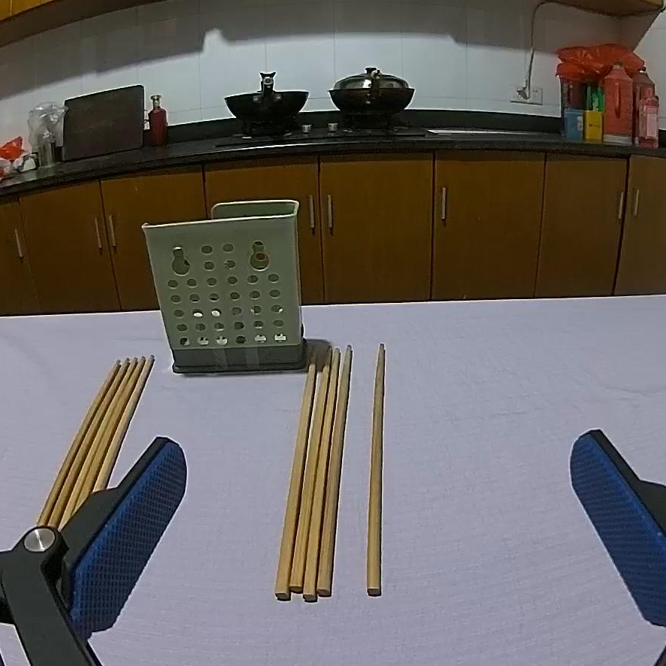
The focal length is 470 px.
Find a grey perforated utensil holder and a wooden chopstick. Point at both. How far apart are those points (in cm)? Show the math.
Grey perforated utensil holder: pixel (228, 276), depth ≈ 38.8 cm
Wooden chopstick: pixel (311, 375), depth ≈ 41.4 cm
Offset across the image ≈ 11.2 cm
Depth offset = 41.4 - 38.8 = 2.6 cm
Total distance = sqrt(offset across the image^2 + depth offset^2) = sqrt(11.2^2 + 2.6^2) = 11.5 cm
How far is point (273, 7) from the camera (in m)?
1.73
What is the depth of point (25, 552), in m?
0.06
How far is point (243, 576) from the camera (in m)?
0.22
